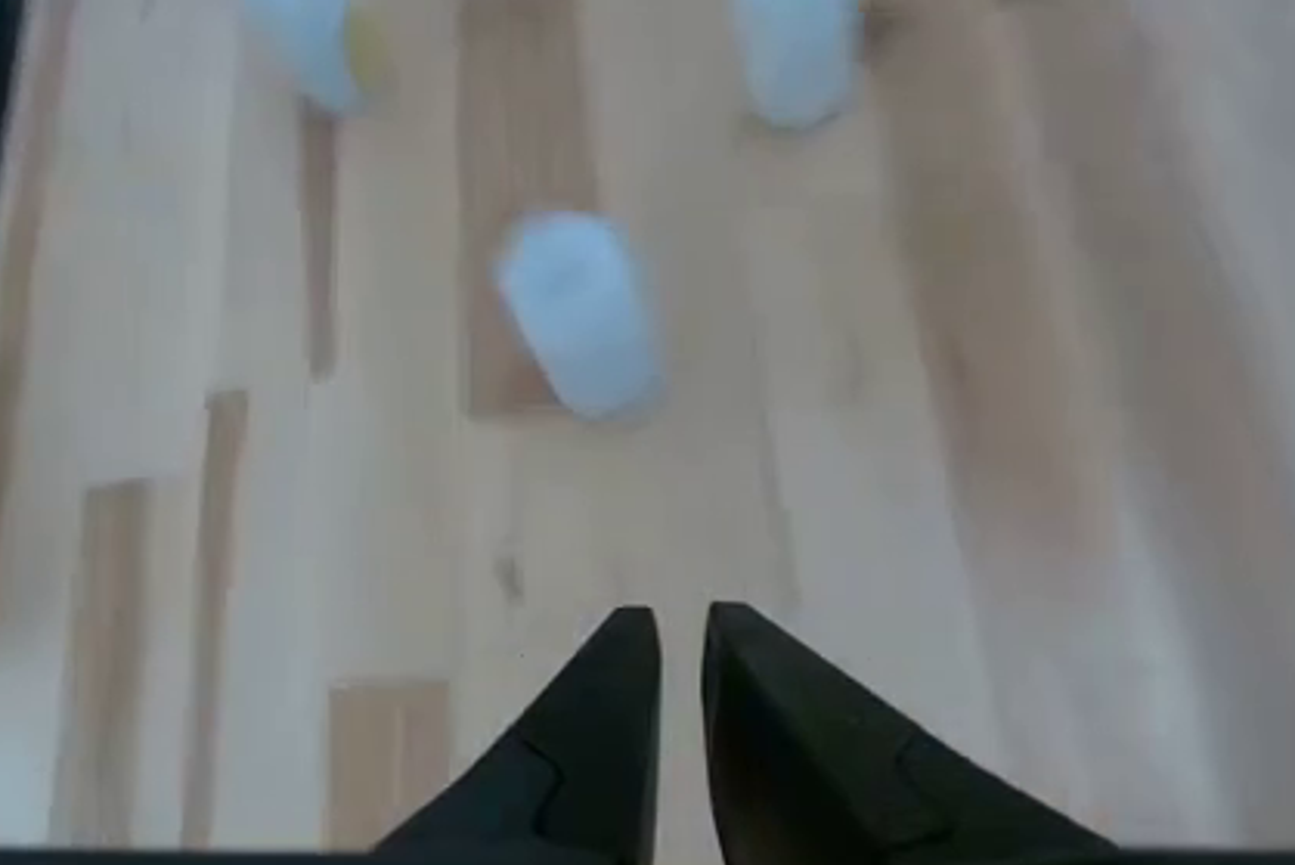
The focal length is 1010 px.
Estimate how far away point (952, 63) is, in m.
0.31
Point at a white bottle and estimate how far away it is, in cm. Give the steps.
Position in the image: (803, 23)
Opposite edges: (735, 21), (859, 21)
Apparent span = 859 - 735 = 124 px
Physical span ≈ 3.6 cm
Distance from the camera = focal length × physical span / apparent span = 1010 × 3.6 / 124 = 29.3 cm
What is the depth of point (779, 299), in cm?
29.6
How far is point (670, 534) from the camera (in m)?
0.28
